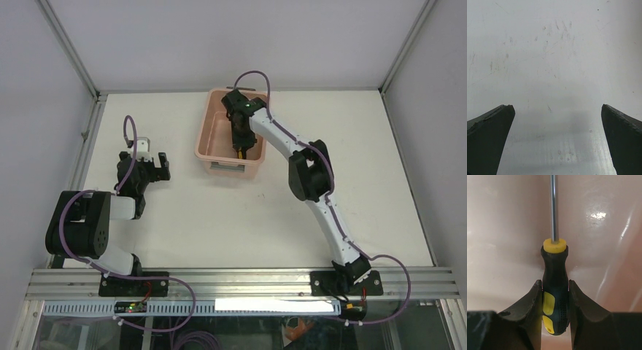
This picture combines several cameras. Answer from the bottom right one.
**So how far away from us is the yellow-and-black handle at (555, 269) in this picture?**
0.123 metres.

